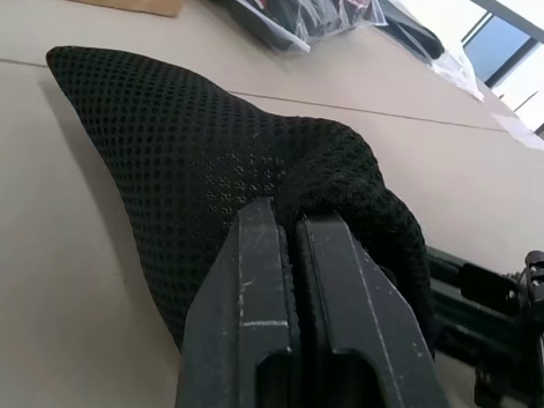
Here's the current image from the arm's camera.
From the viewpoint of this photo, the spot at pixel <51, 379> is one hundred eleven millimetres away.
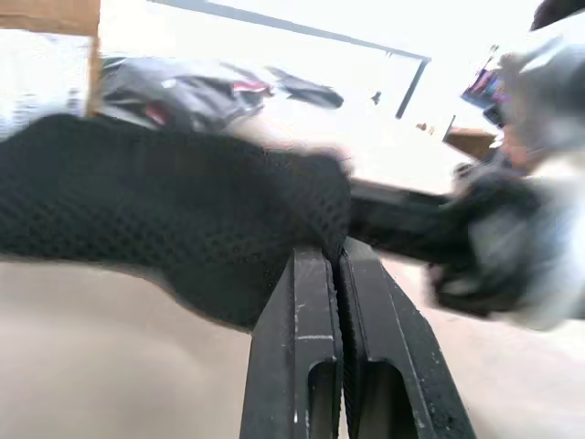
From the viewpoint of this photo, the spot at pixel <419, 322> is sixty-two millimetres away.
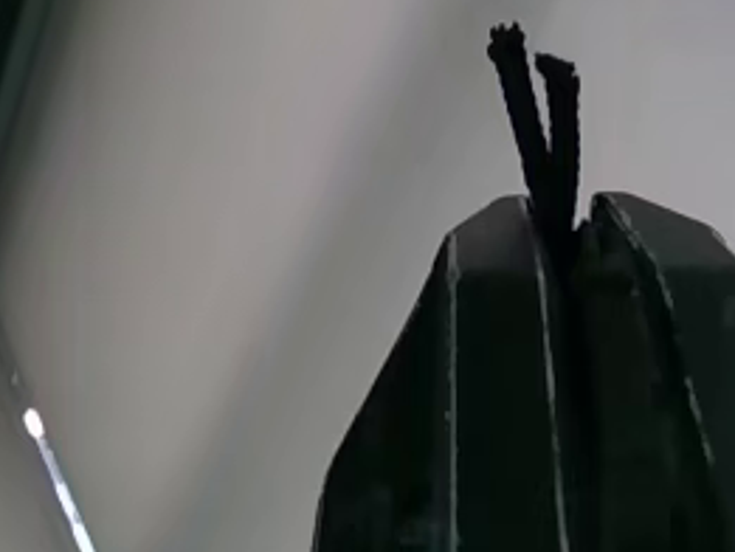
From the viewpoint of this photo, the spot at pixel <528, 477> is sixty-seven millimetres away.
